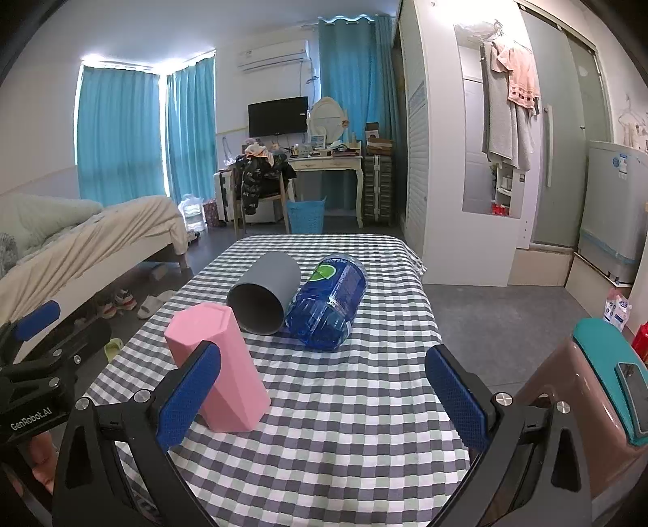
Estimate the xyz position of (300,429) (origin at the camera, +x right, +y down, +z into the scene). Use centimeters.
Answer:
(-1.9, 12.6, 17.3)

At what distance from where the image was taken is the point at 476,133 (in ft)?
3.197

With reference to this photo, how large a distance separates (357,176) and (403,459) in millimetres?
2659

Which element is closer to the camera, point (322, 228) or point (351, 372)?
point (351, 372)

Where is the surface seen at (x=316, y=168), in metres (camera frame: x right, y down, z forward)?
(-0.075, -1.013, 2.309)

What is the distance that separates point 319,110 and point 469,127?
6.196 feet

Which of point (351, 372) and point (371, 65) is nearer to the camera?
point (351, 372)

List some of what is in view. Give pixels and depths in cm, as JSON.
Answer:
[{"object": "checked table", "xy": [332, 405], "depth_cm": 19.2}]

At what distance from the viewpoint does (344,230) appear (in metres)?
2.358

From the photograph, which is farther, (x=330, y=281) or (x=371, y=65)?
(x=371, y=65)

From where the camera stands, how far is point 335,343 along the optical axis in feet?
0.826

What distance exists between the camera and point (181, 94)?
2.556m

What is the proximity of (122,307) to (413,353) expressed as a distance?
5.415 ft

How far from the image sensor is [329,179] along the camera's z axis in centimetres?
266.7

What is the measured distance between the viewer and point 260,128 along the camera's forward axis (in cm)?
255.3

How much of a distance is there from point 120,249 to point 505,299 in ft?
7.361

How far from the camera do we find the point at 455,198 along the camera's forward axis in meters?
1.130

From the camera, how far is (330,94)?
2284mm
